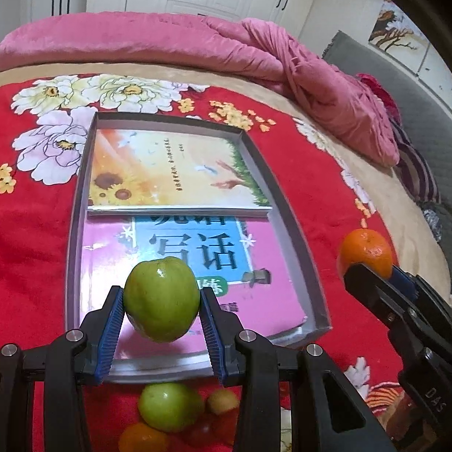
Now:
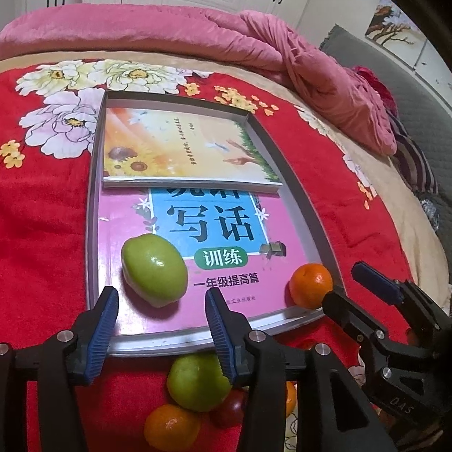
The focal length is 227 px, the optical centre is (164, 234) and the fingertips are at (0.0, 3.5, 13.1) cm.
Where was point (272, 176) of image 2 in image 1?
[261, 199]
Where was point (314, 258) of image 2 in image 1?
[300, 284]
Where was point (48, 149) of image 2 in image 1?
[38, 174]
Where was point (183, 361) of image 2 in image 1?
[152, 388]
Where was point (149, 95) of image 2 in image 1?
[140, 115]
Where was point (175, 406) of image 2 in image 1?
[146, 426]
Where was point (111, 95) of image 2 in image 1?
[102, 116]
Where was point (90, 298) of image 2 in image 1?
[68, 323]
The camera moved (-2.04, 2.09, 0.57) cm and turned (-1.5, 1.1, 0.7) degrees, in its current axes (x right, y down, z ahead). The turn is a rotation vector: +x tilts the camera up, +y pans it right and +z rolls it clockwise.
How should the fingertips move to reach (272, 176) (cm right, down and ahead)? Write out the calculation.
In image 1: (261, 199)
Lens distortion: too large to triangulate
Depth ≈ 24.5 cm
Right of the camera ≈ 13.1 cm
Down from the camera ≈ -7.0 cm
From the fingertips = (right, down, depth) - fingertips = (13.1, -7.0, 24.5) - (0.0, 3.5, 13.1) = (13.1, -10.5, 11.4) cm
Between the fingers? no
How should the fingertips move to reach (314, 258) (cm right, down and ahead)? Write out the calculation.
In image 1: (300, 284)
Lens distortion: too large to triangulate
Depth ≈ 20.4 cm
Right of the camera ≈ 16.3 cm
Down from the camera ≈ 2.6 cm
From the fingertips = (right, down, depth) - fingertips = (16.3, 2.6, 20.4) - (0.0, 3.5, 13.1) = (16.3, -0.9, 7.3) cm
Between the fingers? no
